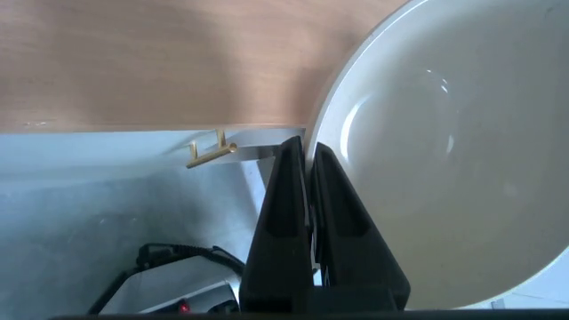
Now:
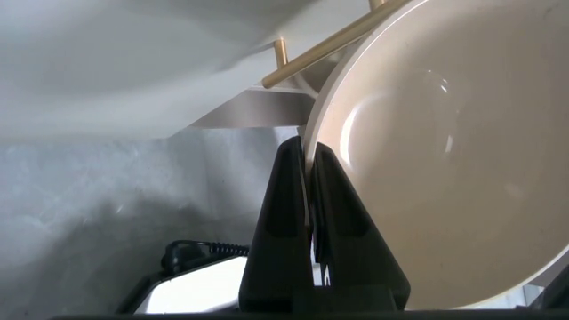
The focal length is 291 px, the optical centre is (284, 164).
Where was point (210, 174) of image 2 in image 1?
[183, 201]
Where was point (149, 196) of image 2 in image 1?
[132, 220]
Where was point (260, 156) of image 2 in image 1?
[227, 185]
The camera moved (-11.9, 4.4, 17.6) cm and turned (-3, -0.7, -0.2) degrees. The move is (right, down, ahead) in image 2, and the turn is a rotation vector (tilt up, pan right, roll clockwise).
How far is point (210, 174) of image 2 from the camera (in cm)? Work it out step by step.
In image 1: (183, 201)
Lens distortion: small
Corrected for the turn = (183, 201) rotated by (3, 0.7, 0.2) degrees = (187, 185)
Disparity in x = 187 - 210 = -23 px
Pixels from centre = 187 - 284 = -97 px
Depth = (focal length · move right - pixels from centre · move ahead) / disparity = (291 · (-11.9) - (-97) · 17.6) / (-23) = (-3462.9 - (-1707.2)) / (-23) = -1755.7 / (-23) = 76.3 cm
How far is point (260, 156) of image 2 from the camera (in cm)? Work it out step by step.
In image 1: (227, 185)
Lens distortion: small
Corrected for the turn = (227, 185) rotated by (3, 0.7, 0.2) degrees = (231, 170)
Disparity in x = 231 - 260 = -29 px
Pixels from centre = 231 - 284 = -53 px
Depth = (focal length · move right - pixels from centre · move ahead) / disparity = (291 · (-11.9) - (-53) · 17.6) / (-29) = (-3462.9 - (-932.8)) / (-29) = -2530.1 / (-29) = 87.2 cm
